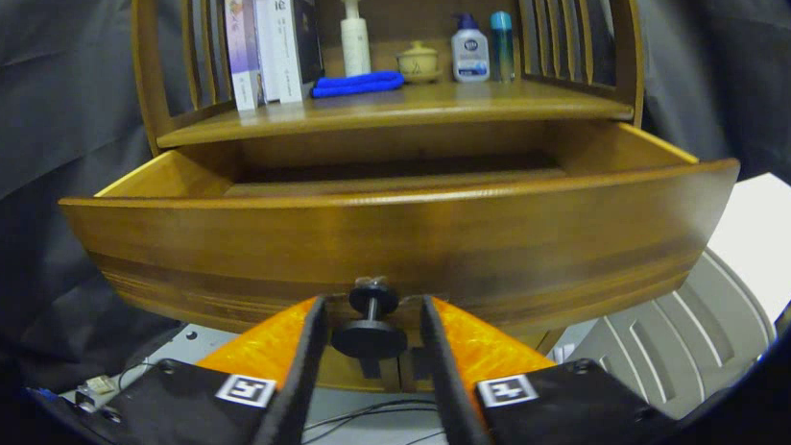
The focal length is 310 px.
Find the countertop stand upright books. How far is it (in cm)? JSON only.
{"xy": [269, 36], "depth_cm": 39.9}
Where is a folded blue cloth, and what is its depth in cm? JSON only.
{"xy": [360, 84], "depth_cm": 43.4}
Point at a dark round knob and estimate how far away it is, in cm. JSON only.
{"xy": [371, 339], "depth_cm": 12.9}
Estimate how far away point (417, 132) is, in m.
0.459
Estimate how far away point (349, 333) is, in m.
0.128
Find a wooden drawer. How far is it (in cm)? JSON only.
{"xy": [393, 241], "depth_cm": 14.8}
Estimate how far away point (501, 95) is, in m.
0.333
